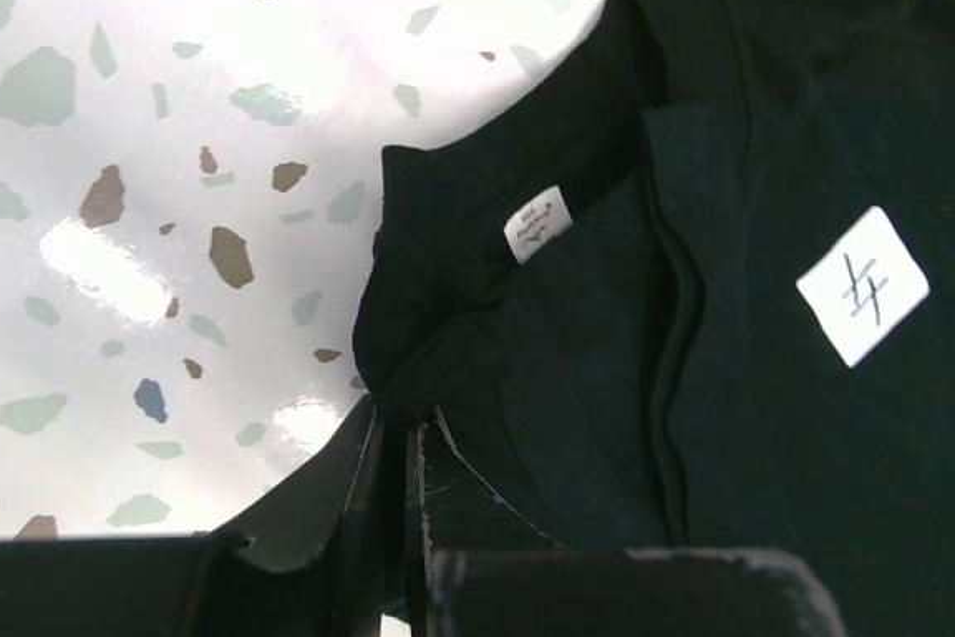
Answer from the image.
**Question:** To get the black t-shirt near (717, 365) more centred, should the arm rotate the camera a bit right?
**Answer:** Yes.

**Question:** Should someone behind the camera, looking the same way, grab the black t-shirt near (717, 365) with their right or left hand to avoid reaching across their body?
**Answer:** Right.

